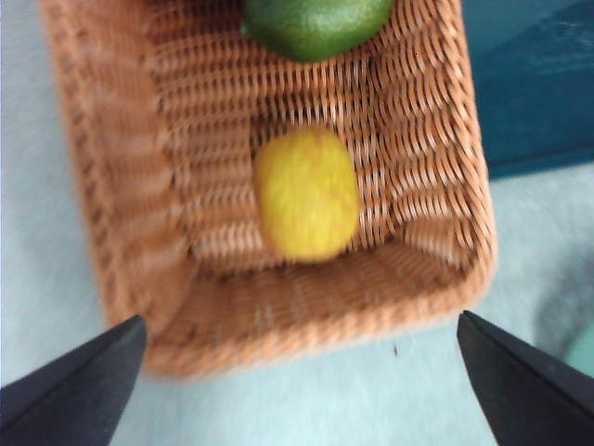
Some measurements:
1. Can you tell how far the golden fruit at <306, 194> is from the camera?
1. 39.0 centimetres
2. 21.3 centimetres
2
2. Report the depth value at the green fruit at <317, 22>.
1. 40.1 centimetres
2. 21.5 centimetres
2
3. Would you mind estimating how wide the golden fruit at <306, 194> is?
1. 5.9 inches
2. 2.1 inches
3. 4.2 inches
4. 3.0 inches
2
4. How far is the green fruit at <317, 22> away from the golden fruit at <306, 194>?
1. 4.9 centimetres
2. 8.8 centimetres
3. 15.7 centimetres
2
